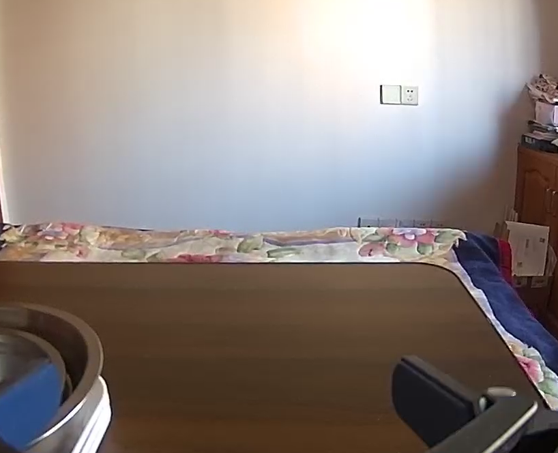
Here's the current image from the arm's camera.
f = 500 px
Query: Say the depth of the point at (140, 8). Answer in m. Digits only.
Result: 2.05
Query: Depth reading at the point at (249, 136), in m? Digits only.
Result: 2.19
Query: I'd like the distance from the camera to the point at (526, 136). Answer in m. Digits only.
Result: 2.05
